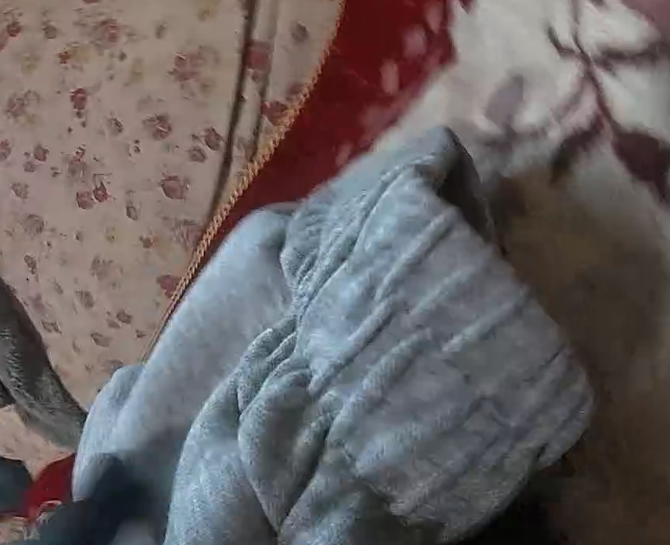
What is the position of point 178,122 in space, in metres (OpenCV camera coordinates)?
(-0.135, -0.136, 0.396)

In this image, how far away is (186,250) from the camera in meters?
0.457

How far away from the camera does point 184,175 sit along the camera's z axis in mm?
418

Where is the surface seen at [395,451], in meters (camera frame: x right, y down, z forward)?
(0.011, 0.032, 0.082)

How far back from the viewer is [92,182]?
0.455 metres

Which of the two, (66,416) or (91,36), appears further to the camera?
(66,416)

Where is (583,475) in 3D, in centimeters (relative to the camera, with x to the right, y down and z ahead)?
(6.3, 4.8, 10.0)

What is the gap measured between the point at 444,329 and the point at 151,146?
399mm

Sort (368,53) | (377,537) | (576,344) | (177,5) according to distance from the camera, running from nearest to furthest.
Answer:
(377,537) < (576,344) < (368,53) < (177,5)

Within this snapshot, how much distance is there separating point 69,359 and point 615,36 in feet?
2.321

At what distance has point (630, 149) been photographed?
0.121 m

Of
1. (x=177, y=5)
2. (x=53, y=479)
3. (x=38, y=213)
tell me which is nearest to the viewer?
(x=177, y=5)

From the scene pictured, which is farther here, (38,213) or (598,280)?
(38,213)

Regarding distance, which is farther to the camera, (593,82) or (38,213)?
(38,213)

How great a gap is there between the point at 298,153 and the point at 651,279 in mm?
299

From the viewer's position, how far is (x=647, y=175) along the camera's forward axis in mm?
114

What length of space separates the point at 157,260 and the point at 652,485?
0.468m

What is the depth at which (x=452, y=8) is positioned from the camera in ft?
0.723

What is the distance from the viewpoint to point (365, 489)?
8.3 cm

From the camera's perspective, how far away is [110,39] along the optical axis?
38.6cm

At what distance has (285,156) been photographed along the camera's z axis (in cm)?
37.9

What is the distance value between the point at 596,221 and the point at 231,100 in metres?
0.319

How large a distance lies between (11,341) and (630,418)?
0.748m
